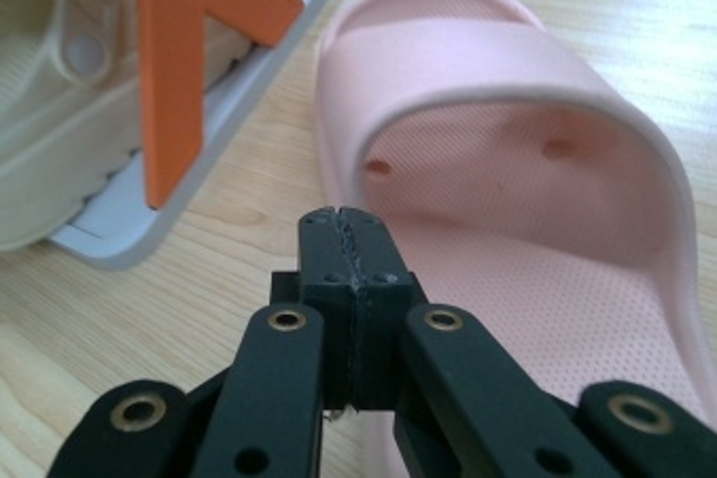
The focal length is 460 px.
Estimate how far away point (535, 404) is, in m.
0.055
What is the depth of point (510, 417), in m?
0.053
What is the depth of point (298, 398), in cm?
5.6
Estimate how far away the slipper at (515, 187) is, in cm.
16.3
